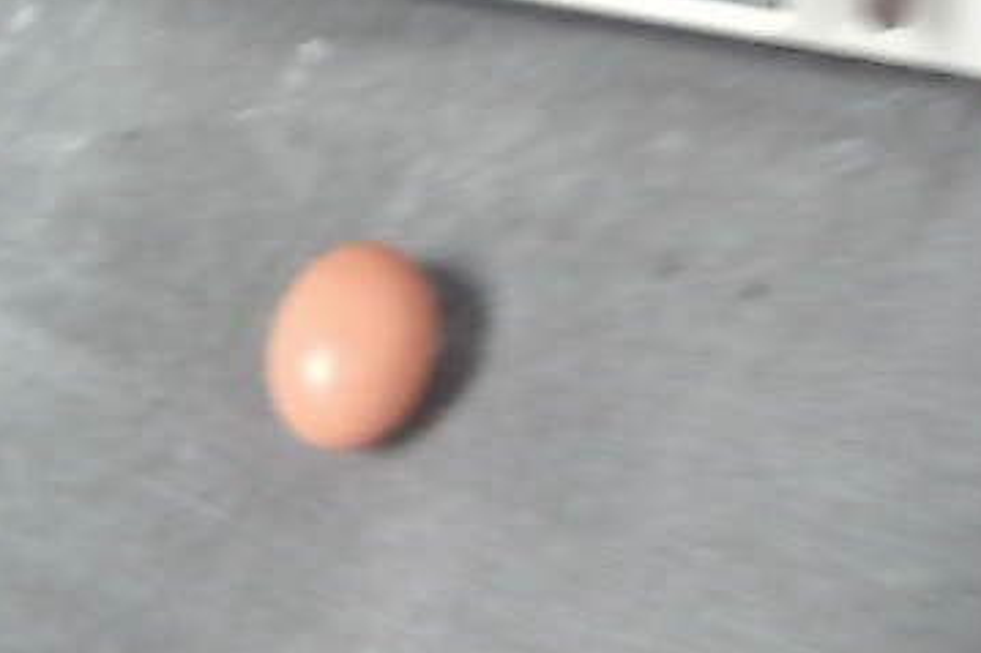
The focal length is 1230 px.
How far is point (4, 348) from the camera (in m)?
0.403
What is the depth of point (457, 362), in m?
0.351
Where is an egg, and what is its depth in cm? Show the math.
Position in the image: (353, 345)
Edges: (326, 446), (383, 243)
Span in the image = √((383 - 326)² + (446 - 243)²) = 211 px
Real span ≈ 5.7 cm
Distance = focal length × real span / span in the image = 1230 × 5.7 / 211 = 33.2 cm
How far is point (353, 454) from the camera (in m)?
0.350
